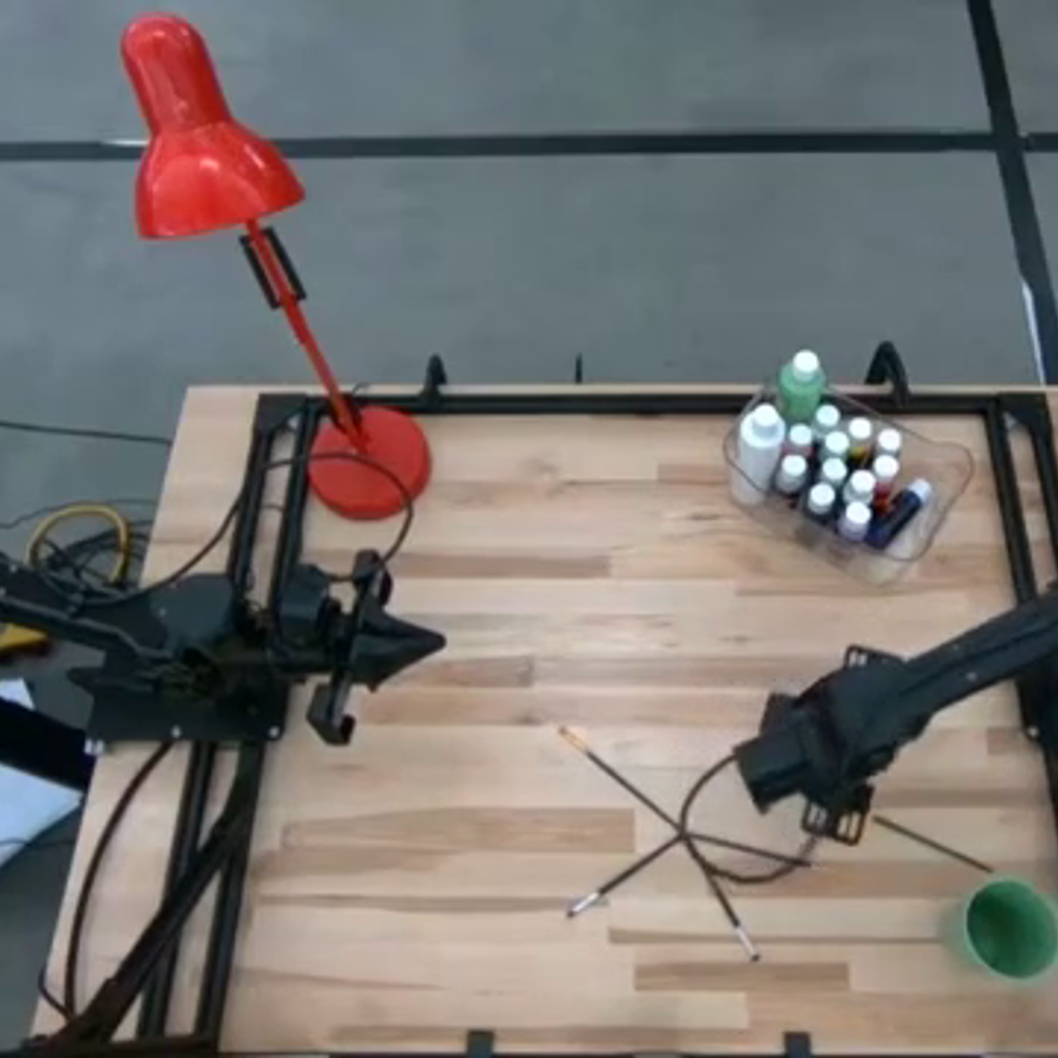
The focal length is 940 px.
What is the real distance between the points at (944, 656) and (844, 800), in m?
0.248
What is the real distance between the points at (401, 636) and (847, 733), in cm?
39.8
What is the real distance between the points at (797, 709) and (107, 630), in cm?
61.4
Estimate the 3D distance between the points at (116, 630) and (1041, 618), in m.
0.772
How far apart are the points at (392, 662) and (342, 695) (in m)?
0.052
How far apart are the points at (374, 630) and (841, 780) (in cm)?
42.3
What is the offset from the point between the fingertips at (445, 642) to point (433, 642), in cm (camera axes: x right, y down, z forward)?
-0.9, -0.1, -0.7
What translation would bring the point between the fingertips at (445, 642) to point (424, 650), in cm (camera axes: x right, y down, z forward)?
-1.8, 0.8, -0.2
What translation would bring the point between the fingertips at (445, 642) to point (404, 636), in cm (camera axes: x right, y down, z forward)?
-3.8, -0.5, 0.4
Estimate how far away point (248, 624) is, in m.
0.803
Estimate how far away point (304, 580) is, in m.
0.792
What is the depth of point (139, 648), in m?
0.834
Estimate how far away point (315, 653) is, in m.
0.807
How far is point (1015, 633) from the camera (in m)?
0.661
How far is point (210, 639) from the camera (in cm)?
77.3
